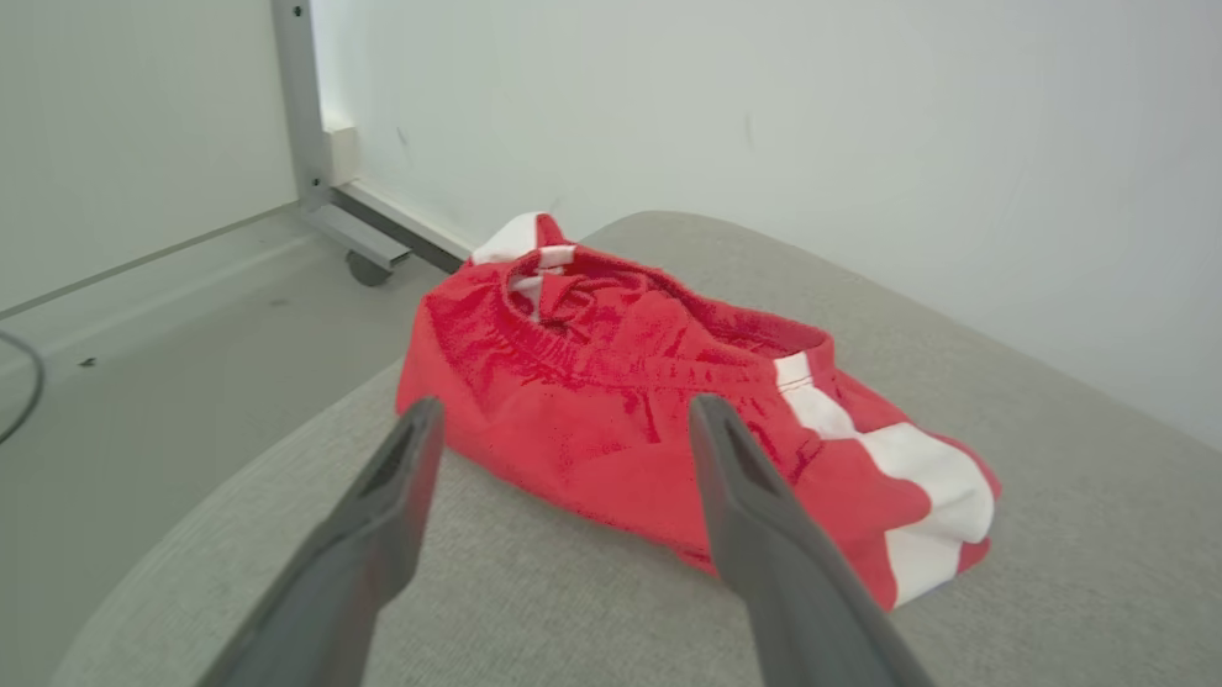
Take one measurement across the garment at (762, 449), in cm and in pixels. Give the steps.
Actual size ≈ 26.0 cm
Edges: (420, 306), (988, 544)
Size in pixels = √((988 - 420)² + (544 - 306)²) = 616 px
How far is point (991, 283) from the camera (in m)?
0.511
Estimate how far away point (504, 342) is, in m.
0.290
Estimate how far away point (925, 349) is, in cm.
37.0
